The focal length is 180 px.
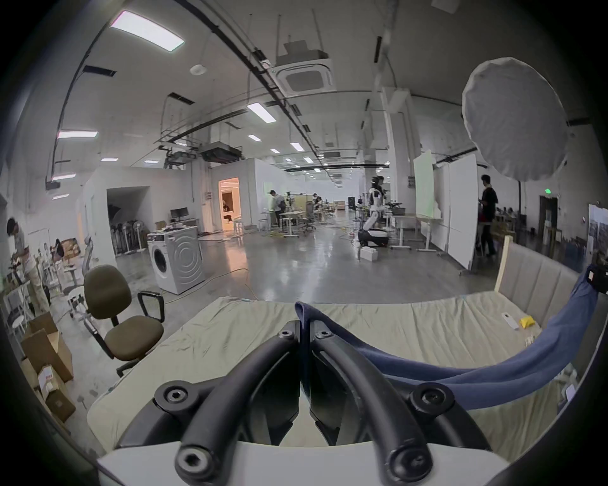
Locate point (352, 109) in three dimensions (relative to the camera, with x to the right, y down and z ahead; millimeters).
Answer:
(1788, -4933, 5304)

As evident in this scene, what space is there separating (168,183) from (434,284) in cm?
830.8

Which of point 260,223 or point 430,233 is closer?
point 430,233

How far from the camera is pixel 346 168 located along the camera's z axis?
673.5 centimetres

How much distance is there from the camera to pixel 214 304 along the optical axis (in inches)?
40.28

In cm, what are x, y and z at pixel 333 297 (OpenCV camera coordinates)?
(34.3, 62.1, 201.3)

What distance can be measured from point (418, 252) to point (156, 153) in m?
8.93

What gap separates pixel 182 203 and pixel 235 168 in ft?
8.66

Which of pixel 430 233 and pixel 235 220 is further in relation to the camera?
pixel 235 220

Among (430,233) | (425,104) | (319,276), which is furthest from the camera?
(425,104)

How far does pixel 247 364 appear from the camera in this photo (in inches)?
2.43

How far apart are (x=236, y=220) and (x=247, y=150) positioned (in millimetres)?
3043

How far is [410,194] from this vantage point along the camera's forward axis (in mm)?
4892

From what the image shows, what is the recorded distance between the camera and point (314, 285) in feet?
7.73

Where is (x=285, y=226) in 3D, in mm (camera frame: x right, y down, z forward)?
(-639, -610, 6175)

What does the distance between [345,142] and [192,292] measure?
759.9cm

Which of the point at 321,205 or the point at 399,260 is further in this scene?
the point at 321,205

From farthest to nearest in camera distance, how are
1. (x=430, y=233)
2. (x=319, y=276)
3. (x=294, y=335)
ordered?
(x=430, y=233) > (x=319, y=276) > (x=294, y=335)

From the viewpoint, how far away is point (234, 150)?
6107 millimetres

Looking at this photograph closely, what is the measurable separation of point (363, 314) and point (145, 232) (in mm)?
7392

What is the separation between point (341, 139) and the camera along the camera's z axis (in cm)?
675.0

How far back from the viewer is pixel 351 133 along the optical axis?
21.318 feet

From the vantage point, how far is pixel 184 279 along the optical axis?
6.758ft
